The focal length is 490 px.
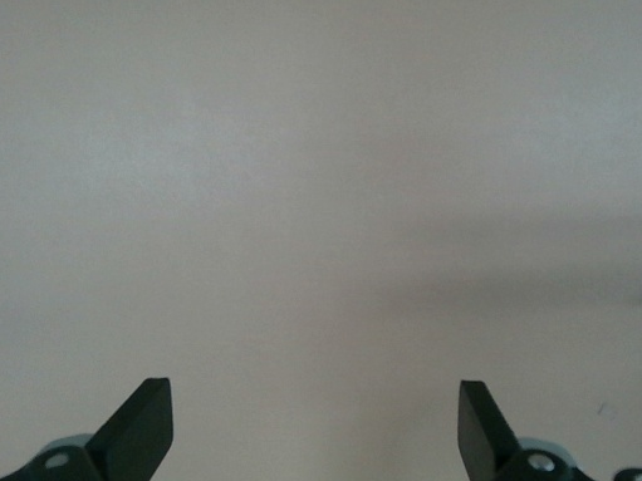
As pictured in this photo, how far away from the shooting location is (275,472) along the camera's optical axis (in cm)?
67.8

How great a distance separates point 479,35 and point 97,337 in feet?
2.074

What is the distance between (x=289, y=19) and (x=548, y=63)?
0.335m

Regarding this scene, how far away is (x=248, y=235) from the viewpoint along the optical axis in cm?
63.8

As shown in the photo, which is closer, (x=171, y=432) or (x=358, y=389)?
(x=171, y=432)

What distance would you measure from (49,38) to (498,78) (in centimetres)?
56.7

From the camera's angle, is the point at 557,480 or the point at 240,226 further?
the point at 240,226

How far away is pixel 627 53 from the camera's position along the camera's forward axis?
23.52 inches

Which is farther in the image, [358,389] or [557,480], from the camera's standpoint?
[358,389]

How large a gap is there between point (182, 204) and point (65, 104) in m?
0.191

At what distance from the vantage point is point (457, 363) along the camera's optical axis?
2.142 ft

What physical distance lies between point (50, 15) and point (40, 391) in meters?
0.486

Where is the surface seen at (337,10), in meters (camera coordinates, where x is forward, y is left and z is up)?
(0.600, -0.021, 0.289)

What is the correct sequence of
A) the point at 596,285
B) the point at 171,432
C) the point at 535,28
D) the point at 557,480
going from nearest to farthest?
1. the point at 557,480
2. the point at 171,432
3. the point at 535,28
4. the point at 596,285

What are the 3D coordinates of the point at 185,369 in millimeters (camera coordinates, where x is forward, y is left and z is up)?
(662, 180, -172)

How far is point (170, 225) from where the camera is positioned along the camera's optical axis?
638 mm

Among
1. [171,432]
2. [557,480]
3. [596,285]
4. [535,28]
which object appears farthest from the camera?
[596,285]

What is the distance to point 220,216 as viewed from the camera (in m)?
0.636

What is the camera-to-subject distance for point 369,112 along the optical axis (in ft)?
2.017

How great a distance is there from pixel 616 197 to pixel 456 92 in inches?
10.04

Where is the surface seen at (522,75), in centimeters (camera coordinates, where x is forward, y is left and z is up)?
(60.4, -25.8, 21.1)

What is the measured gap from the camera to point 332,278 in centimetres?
64.2

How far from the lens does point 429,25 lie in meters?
0.600
